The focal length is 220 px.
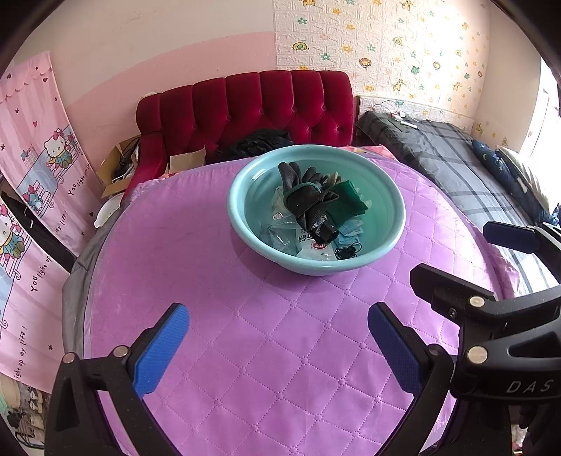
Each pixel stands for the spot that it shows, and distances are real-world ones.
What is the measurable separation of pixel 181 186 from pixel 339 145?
104.4 cm

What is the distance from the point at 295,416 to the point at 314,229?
0.266m

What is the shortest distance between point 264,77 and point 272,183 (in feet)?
3.030

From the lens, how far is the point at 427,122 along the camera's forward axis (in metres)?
1.162

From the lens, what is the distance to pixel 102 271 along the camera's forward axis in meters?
0.328

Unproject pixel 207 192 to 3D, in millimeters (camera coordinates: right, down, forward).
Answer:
(-152, -110, 448)

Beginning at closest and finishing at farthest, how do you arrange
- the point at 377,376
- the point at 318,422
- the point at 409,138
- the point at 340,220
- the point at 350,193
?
the point at 318,422 < the point at 377,376 < the point at 350,193 < the point at 340,220 < the point at 409,138

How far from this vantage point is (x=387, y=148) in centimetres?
103.9

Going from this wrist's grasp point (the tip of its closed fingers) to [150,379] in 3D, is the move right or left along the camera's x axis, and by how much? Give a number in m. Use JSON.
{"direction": "left", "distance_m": 0.053}

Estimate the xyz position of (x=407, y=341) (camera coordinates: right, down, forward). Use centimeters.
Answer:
(5.5, 4.1, 7.1)

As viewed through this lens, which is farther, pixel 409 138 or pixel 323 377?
pixel 409 138

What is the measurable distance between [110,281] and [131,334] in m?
0.122

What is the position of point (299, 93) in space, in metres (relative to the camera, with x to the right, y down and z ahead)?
(0.124, -0.807, 0.956)

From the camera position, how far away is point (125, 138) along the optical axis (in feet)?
3.379

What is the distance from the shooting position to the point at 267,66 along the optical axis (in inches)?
36.06

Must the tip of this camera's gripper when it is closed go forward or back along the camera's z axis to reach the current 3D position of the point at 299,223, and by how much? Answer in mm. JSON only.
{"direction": "forward", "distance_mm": 156}

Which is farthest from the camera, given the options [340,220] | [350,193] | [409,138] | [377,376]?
[409,138]

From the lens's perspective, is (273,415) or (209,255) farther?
(209,255)

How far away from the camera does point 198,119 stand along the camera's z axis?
3.117 ft

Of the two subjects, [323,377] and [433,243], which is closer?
[323,377]

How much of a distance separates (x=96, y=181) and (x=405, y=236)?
5.648 ft

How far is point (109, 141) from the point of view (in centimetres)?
99.8

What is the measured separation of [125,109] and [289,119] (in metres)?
1.014

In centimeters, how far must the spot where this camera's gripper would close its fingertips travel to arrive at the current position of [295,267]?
10.9

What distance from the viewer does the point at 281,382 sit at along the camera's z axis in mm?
240

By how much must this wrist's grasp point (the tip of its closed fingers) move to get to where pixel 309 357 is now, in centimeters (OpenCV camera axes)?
(4.4, 11.9, 12.7)

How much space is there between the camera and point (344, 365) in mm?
246
